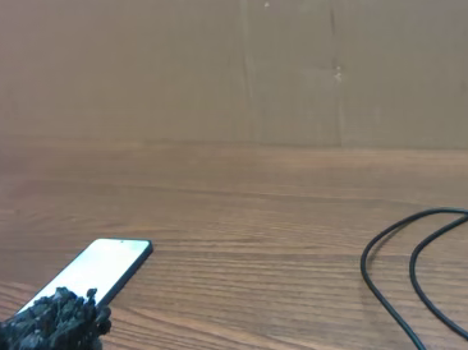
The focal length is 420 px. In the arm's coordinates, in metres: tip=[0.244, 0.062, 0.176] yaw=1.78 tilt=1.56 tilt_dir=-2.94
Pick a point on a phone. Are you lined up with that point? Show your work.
Phone: pixel (105, 265)
Where the gripper would land, going straight down: below the picture
Gap right in the picture ~ -0.216 m
Gap up in the picture ~ 0.267 m
Picture right, in the arm's axes = (cos(yaw), sin(yaw)) = (cos(1.78), sin(1.78)) = (-0.208, 0.978)
Picture up, in the arm's axes = (-sin(yaw), cos(yaw)) = (-0.978, -0.208)
Move = gap right * picture right + gap up * picture up = -0.216 * (-0.208, 0.978) + 0.267 * (-0.978, -0.208) = (-0.216, -0.267) m
New position = tip + move = (0.244, 0.062) + (-0.216, -0.267) = (0.028, -0.205) m
Length of the move = sqrt((-0.216)**2 + (-0.267)**2) = 0.343 m
Lined up (within 0.02 m)? 0.343 >= 0.02, so no
